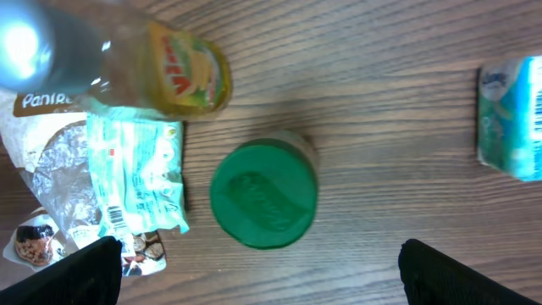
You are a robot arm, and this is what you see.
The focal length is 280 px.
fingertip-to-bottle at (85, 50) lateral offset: left by 0.065 m
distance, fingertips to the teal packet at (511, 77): 0.182 m
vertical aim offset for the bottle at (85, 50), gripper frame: up by 0.064 m
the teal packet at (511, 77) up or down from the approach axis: up
